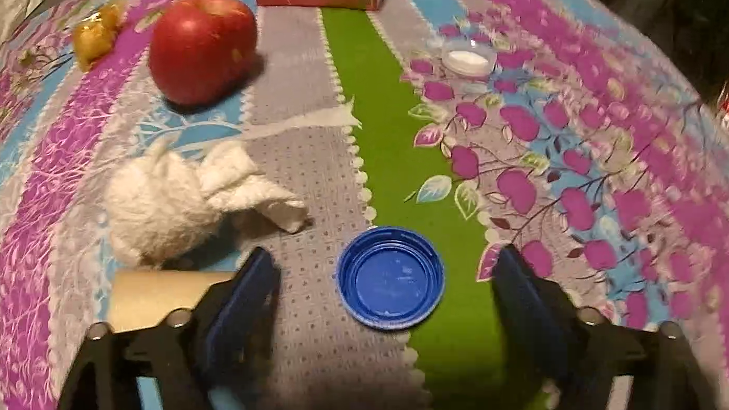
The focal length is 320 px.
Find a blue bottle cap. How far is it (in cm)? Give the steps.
Location: (390, 276)
Endpoints: (346, 309), (434, 247)
Size in pixels = sqrt((434 - 346)^2 + (309 - 247)^2) = 108 px
True size ≈ 4.1 cm
Distance = focal length * true size / size in pixels = 320 * 4.1 / 108 = 12.1 cm
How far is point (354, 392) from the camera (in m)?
0.093
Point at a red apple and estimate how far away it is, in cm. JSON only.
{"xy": [203, 46], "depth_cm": 15.7}
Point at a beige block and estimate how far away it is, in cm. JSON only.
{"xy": [160, 295], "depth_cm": 8.1}
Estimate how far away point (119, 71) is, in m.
0.203
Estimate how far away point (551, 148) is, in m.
0.169
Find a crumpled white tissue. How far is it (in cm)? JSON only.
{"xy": [184, 192], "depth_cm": 9.8}
